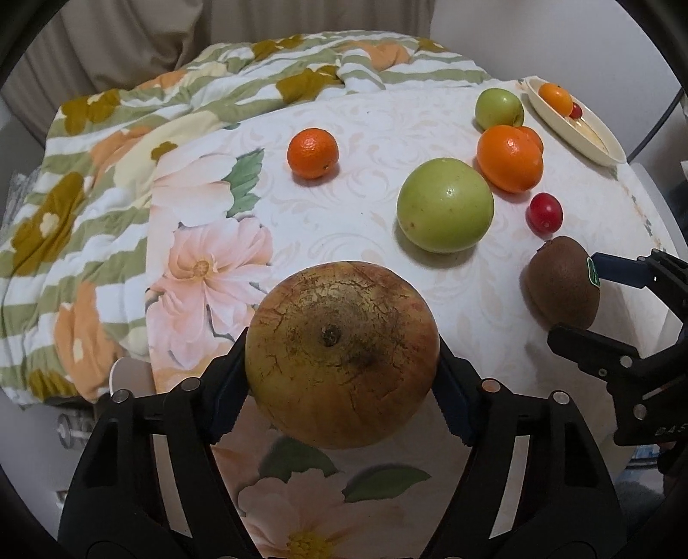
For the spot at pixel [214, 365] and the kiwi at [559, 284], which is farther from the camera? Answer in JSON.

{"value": "kiwi at [559, 284]"}

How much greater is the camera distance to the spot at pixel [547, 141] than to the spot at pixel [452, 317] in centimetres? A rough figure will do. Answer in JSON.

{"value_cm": 9}

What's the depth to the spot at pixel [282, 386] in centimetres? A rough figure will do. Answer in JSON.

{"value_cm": 7}

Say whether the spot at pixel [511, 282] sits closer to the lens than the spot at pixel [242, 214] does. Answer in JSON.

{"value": true}

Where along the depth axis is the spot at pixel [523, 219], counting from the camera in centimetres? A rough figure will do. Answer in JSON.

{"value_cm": 17}

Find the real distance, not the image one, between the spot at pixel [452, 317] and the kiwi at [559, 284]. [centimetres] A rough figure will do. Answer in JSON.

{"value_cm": 7}

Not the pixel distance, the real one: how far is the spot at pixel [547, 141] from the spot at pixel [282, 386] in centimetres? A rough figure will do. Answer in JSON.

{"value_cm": 36}

